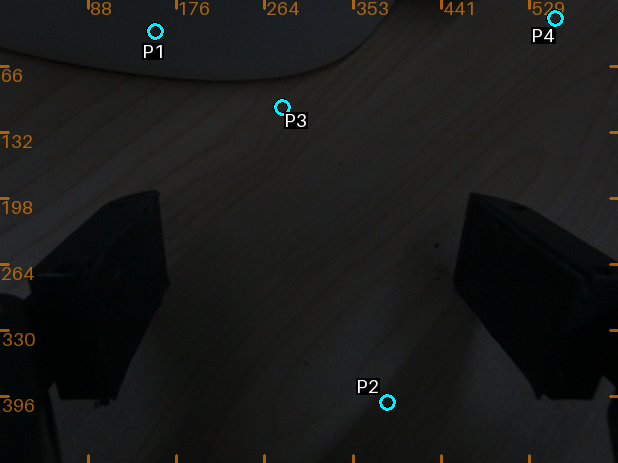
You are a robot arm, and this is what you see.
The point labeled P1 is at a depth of 11.2 centimetres.
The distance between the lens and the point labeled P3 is 12.7 centimetres.
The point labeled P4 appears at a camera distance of 15.1 centimetres.
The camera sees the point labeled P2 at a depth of 9.3 centimetres.
